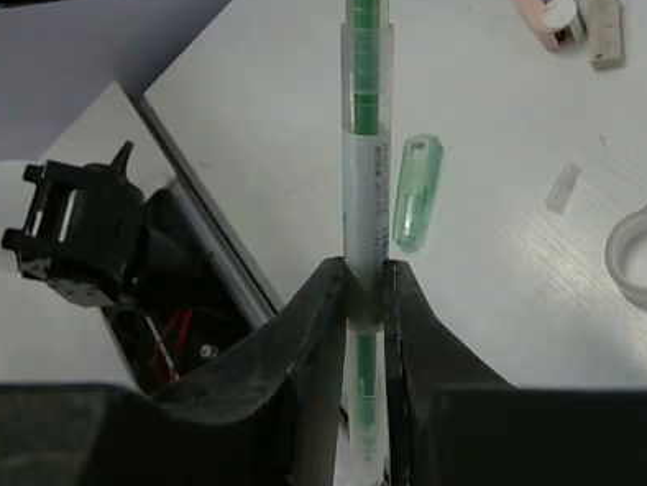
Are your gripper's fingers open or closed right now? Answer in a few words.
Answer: Closed on an object
depth of the point @ <414, 191>
Tell me briefly.
Answer: It's roughly 45 centimeters from the lens.
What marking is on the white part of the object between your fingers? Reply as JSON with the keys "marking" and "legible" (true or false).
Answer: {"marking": "small printed text", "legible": false}
i need the depth for the spot at <642, 201>
Tell me briefly.
Answer: About 37 centimeters.
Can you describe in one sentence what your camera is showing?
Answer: My dark gripper is holding a green and white pen-like object above a white surface with a few small items on it, and a black mechanical device is at the left.
